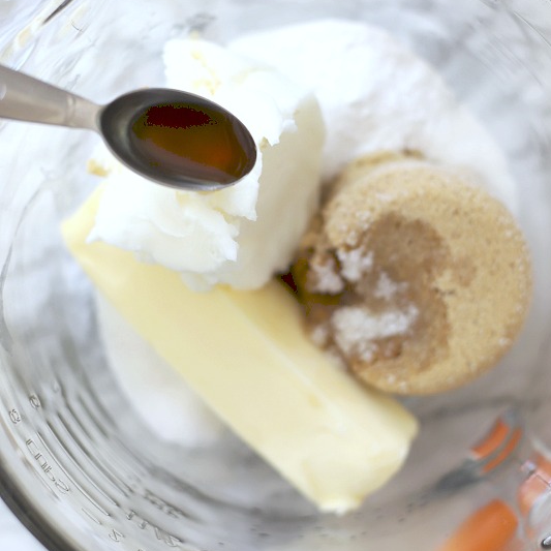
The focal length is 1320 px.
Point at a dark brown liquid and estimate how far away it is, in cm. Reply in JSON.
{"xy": [193, 142], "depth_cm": 31.8}
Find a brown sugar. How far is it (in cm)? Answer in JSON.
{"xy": [412, 276], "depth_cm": 35.5}
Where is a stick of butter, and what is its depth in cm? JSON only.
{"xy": [257, 371], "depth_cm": 35.3}
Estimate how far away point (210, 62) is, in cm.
33.2
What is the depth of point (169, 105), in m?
0.316
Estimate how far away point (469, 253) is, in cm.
35.4
